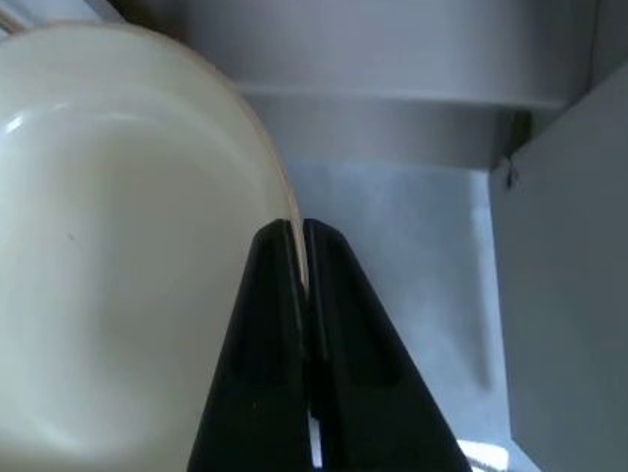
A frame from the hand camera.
pixel [487, 91] camera depth (millimeters) ... 496
distance camera to pixel [467, 187] (millimeters) ... 903
pixel [585, 401] observed depth (millimeters) ... 443
pixel [161, 183] depth from viewpoint (millimeters) ... 156
